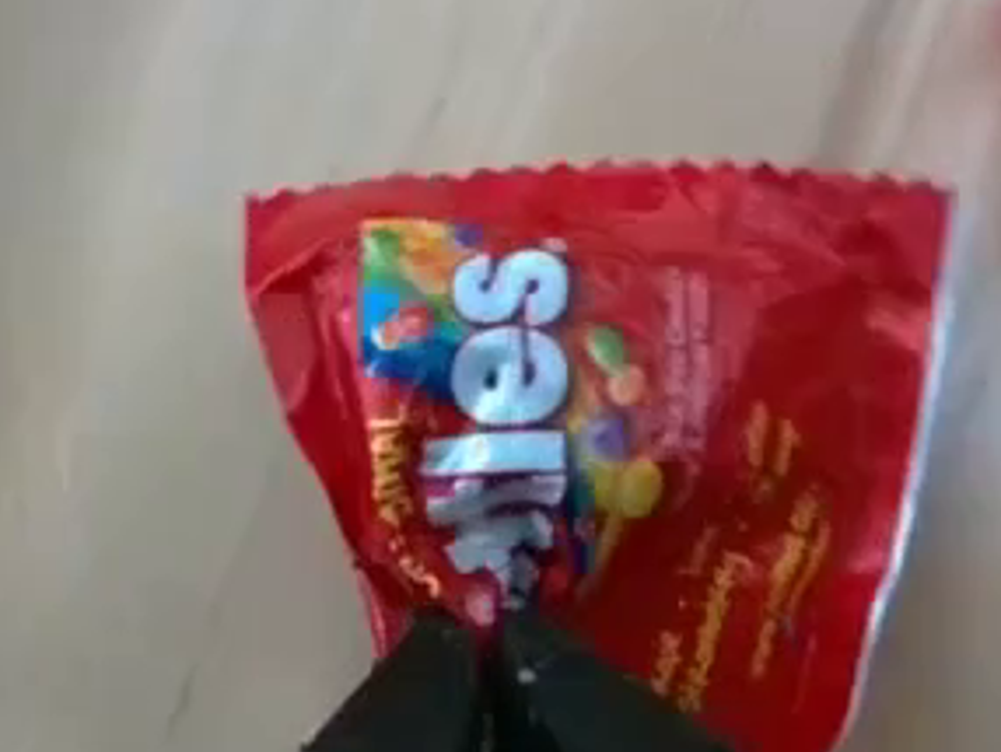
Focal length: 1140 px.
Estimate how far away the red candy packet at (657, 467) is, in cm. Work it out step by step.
Physical size ≈ 5.8 cm
Endpoints: (294, 433), (907, 492)
Size in the image = √((907 − 294)² + (492 − 433)²) = 616 px
Distance = focal length × physical size / size in the image = 1140 × 5.8 / 616 = 10.7 cm
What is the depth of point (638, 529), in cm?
10.3
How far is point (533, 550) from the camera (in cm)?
10.2
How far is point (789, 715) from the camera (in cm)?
10.6
